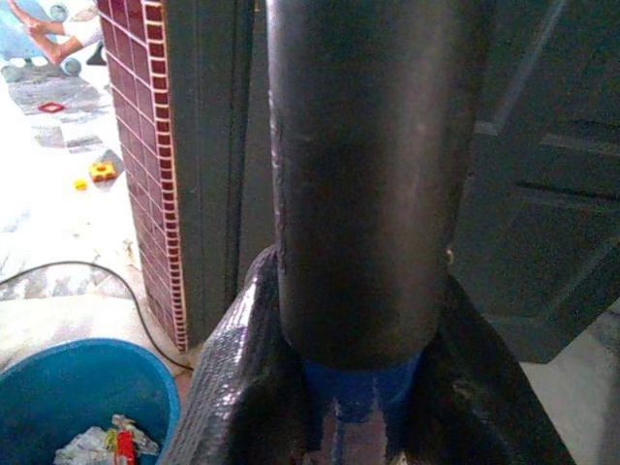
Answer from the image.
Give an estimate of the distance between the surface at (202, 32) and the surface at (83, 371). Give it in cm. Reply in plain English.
About 52.6 centimeters apart.

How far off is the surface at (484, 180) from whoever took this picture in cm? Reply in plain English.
Around 61.6 centimeters.

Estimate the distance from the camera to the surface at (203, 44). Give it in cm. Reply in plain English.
45.6 centimeters from the camera.

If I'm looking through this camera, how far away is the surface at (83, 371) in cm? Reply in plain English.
It's roughly 60.9 centimeters from the lens.

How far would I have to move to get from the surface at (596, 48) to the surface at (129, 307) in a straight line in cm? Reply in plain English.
Roughly 96.9 centimeters in a straight line.

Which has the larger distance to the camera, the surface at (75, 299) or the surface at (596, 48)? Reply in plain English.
The surface at (75, 299) is the farther one.

